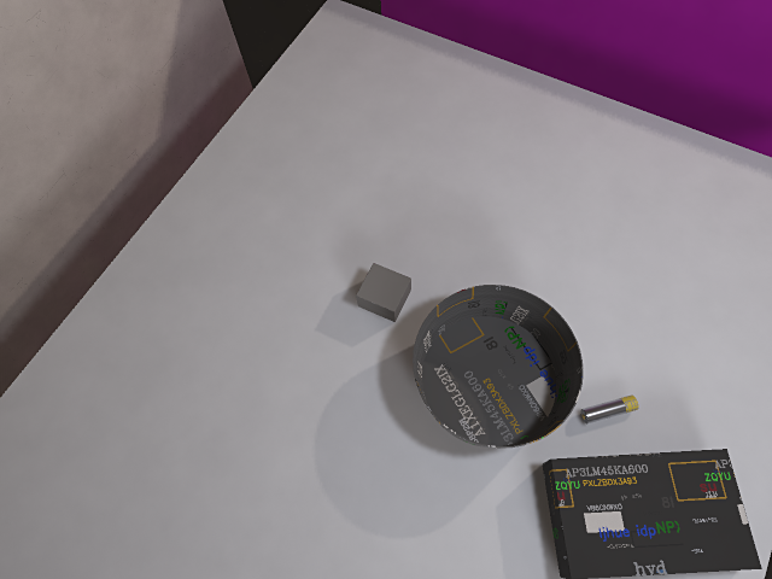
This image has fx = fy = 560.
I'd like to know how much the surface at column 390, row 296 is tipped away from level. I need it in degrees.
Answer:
around 0 degrees
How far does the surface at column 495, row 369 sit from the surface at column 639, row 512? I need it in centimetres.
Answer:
around 17 cm
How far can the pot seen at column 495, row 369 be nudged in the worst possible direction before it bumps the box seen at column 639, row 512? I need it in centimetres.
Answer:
around 2 cm
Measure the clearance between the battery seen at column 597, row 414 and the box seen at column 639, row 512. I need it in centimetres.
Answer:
around 3 cm
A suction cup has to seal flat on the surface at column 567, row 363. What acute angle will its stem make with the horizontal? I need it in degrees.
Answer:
around 9 degrees
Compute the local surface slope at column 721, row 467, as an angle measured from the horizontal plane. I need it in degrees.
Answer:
around 0 degrees
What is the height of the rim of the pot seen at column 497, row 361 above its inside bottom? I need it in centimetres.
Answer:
around 6 cm
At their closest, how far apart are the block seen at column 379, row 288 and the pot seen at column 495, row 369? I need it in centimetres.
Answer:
around 4 cm
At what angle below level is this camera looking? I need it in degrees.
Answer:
around 66 degrees
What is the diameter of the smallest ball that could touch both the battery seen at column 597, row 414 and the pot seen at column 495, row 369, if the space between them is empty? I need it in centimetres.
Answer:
around 2 cm
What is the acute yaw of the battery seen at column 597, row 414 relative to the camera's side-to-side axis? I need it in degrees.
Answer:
around 15 degrees
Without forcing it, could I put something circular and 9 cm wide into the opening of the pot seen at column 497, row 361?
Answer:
yes
